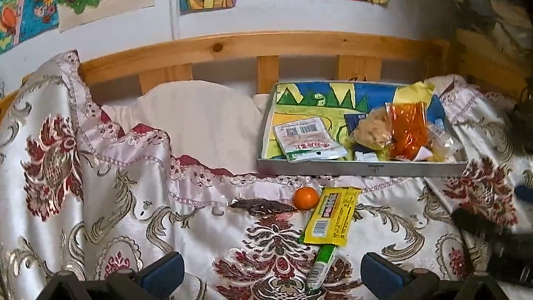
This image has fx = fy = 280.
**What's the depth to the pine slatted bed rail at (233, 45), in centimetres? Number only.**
52.4

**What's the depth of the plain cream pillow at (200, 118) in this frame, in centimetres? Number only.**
50.1

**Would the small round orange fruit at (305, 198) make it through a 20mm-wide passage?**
no

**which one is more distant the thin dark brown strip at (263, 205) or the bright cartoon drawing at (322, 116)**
bright cartoon drawing

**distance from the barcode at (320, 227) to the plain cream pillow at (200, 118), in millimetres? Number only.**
314

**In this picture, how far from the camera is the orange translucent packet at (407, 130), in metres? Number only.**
0.414

